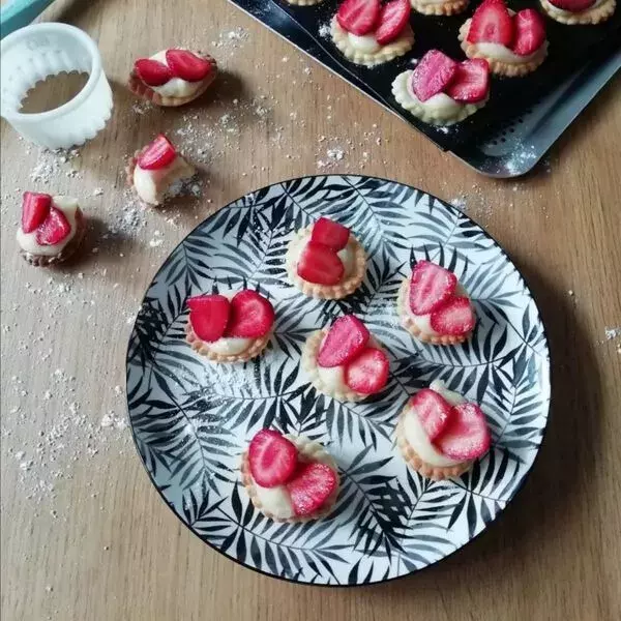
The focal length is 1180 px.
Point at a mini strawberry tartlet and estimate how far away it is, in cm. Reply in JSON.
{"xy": [441, 433], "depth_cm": 72.3}
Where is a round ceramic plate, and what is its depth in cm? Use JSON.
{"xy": [283, 395], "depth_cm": 77.1}
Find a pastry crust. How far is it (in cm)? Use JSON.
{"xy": [303, 455], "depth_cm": 73.8}
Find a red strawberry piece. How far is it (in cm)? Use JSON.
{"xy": [271, 459], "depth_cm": 72.2}
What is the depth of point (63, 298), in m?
0.83
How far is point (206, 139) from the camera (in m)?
0.87
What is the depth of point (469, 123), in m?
0.83
